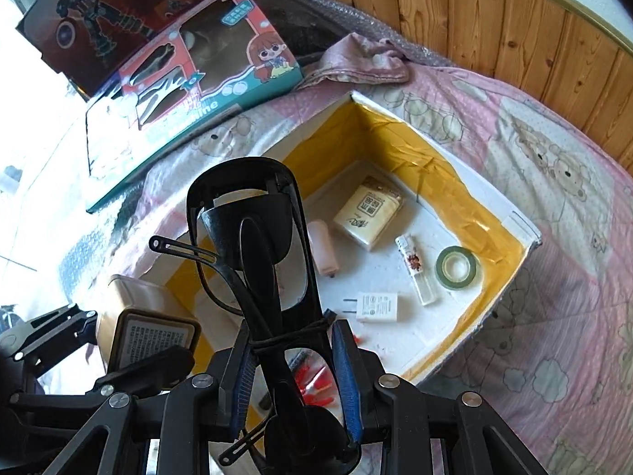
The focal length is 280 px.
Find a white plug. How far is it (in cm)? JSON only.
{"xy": [375, 307], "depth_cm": 27.0}
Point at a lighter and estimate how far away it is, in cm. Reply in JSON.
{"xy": [416, 269], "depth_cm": 28.0}
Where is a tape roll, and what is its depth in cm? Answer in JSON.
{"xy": [457, 267], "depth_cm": 27.0}
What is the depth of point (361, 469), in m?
0.23
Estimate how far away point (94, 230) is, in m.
0.45
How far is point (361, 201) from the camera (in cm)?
30.6
